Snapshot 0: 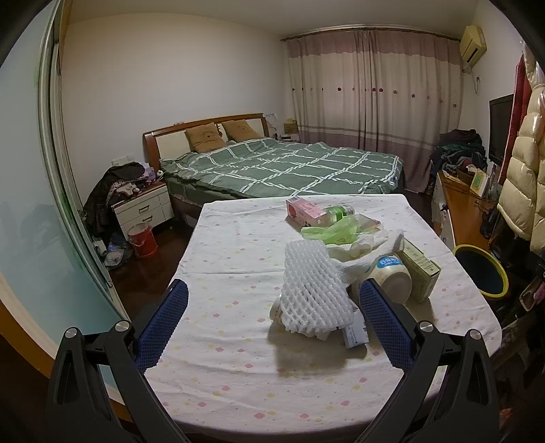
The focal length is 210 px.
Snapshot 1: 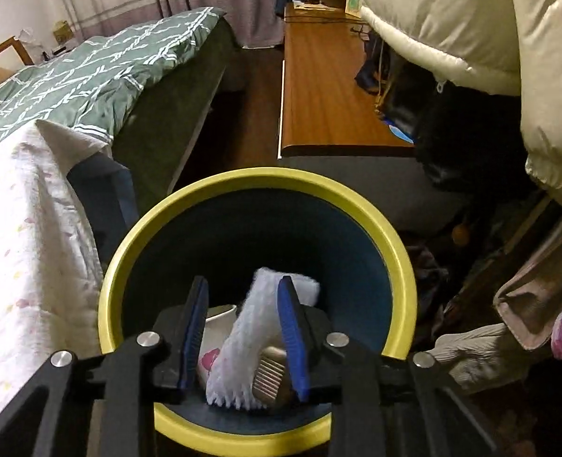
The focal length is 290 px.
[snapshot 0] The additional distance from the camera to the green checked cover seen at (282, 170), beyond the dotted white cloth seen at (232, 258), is 1.20 m.
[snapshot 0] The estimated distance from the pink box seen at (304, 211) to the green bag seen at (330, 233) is 0.14 m.
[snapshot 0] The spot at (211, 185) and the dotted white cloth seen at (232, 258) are 1.17 m apart.
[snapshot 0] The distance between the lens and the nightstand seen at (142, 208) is 1.71 m.
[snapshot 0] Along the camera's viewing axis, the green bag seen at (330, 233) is 0.36 m out.
